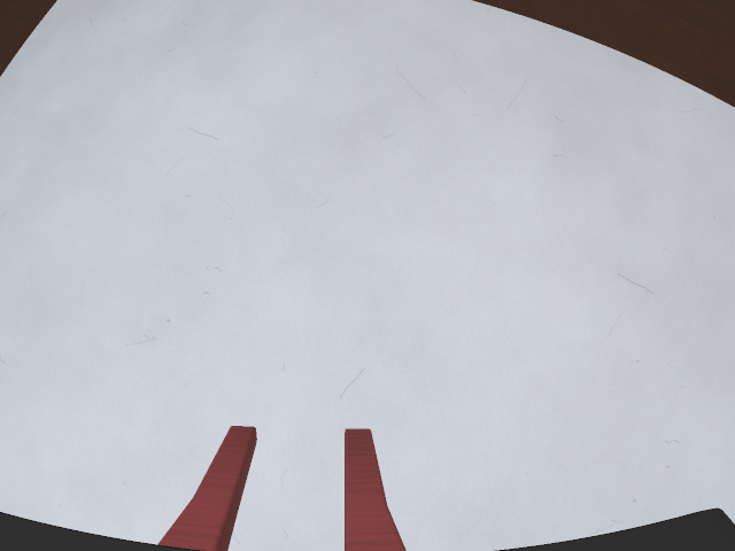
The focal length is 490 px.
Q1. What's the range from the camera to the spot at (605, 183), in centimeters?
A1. 17cm

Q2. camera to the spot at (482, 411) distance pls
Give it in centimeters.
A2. 15cm

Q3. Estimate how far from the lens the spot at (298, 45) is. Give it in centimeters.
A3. 19cm

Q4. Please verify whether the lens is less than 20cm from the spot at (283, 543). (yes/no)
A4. Yes

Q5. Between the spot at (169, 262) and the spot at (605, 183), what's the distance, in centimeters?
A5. 16cm

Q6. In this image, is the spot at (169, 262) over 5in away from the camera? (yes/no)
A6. Yes

